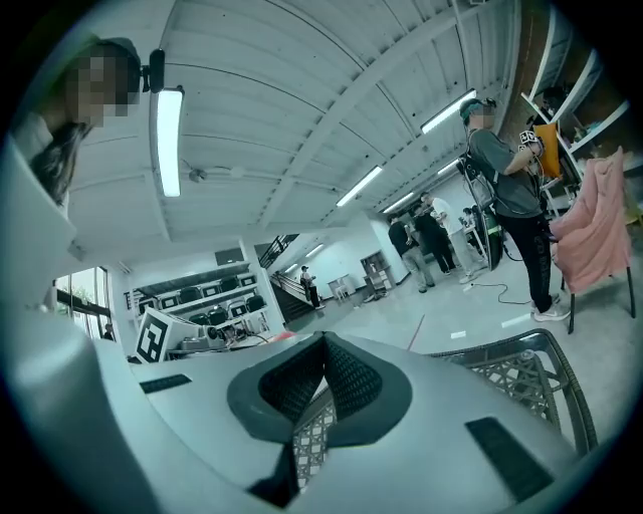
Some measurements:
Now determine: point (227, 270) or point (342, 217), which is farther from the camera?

Point (342, 217)

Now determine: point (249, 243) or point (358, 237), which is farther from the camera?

Point (358, 237)

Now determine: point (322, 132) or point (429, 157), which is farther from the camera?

Point (429, 157)

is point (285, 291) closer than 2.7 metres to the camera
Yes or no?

No

